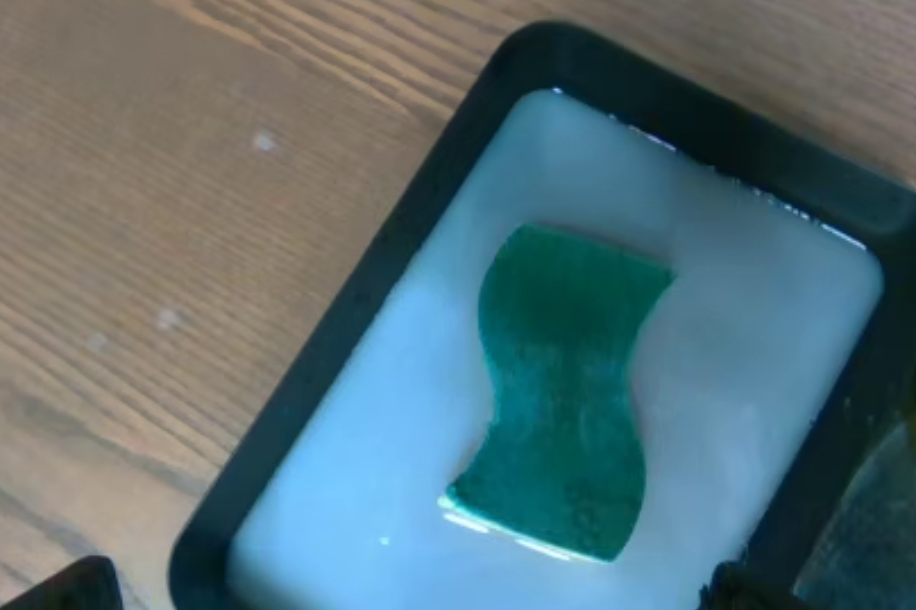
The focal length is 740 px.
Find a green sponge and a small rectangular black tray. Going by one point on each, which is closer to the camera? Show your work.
Green sponge: at (554, 481), depth ≈ 26.2 cm
Small rectangular black tray: at (554, 55), depth ≈ 29.7 cm
Compare the depths: 26.2 < 29.7
Closer: green sponge
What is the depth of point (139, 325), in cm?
32.3
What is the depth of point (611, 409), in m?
0.269
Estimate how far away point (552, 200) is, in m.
0.311
